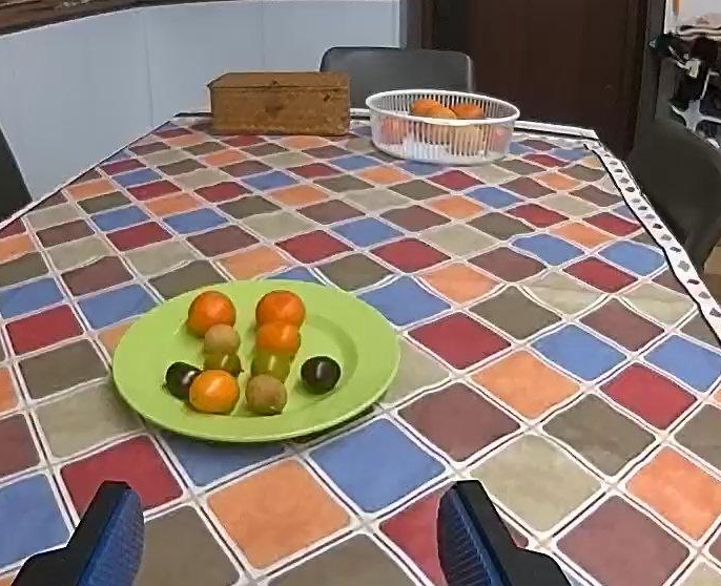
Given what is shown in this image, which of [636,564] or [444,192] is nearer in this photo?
[636,564]

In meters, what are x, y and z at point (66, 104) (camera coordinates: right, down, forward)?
(-0.795, -0.529, 1.600)

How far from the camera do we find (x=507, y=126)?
3.197ft

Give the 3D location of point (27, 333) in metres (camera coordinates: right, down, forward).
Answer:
(-0.293, 0.034, 0.519)

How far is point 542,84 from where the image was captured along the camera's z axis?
94.28 inches

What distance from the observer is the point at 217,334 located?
0.482m

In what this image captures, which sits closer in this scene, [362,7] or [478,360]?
[478,360]

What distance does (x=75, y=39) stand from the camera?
159.7 cm

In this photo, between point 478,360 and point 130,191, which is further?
point 130,191

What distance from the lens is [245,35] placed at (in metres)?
2.011

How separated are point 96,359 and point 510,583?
1.510 feet

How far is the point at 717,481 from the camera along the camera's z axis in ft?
1.254

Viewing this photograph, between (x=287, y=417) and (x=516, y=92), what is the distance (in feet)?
7.522

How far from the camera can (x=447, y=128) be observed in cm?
94.0

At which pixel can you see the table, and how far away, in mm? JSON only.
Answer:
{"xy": [492, 437], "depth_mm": 424}

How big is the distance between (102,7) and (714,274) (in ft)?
6.762

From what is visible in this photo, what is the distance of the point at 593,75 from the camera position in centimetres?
234.1

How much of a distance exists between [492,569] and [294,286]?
1.565 feet
